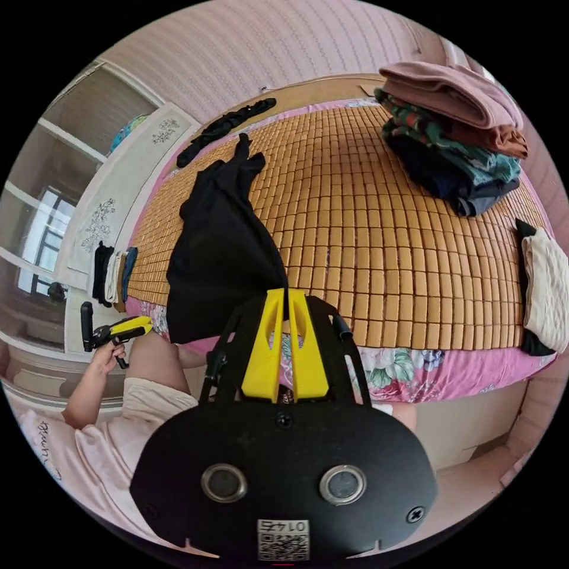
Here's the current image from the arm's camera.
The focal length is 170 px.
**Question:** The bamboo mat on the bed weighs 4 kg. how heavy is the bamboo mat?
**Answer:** The bamboo mat weighs 4 kg.

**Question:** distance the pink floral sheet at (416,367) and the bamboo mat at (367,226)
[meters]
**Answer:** Approx. 0.261 metres.

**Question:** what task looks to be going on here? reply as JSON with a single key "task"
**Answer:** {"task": "folding clothes"}

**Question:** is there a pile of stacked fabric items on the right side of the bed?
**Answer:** Yes, there's a stack of folded fabric items on the right side of the bed.

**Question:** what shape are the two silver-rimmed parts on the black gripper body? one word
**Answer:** Round

